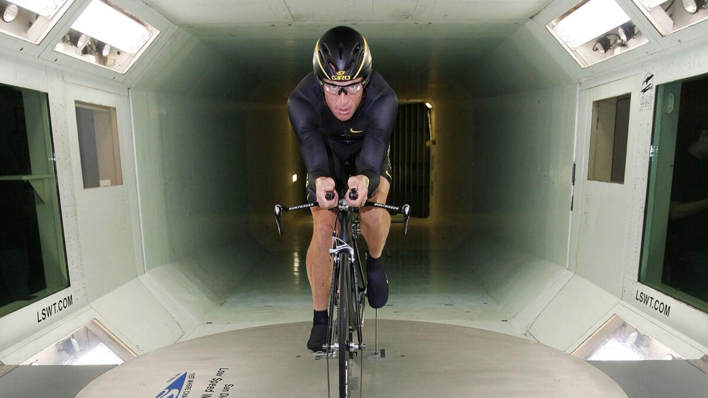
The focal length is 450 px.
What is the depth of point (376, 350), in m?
2.488
